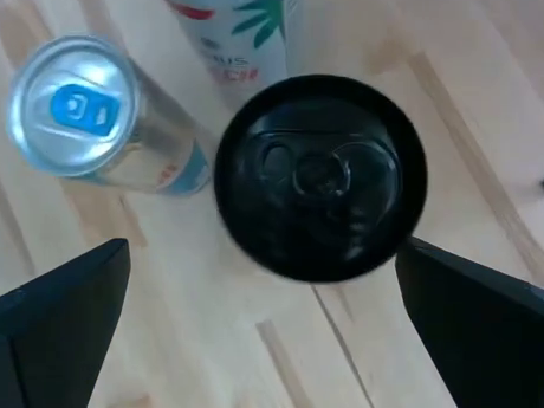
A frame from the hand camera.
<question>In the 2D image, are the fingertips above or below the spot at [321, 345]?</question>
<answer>Above</answer>
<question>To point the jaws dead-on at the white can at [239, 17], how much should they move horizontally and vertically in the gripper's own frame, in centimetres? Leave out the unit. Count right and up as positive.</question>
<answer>[-0.8, 6.6]</answer>
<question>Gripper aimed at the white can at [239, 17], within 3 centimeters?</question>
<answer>No</answer>
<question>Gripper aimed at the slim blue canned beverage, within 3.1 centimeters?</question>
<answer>No</answer>
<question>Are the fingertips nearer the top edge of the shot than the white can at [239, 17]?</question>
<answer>No</answer>
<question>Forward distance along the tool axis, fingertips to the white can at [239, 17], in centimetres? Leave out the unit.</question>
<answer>4.3</answer>
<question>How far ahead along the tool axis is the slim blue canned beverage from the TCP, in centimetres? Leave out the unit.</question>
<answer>3.6</answer>
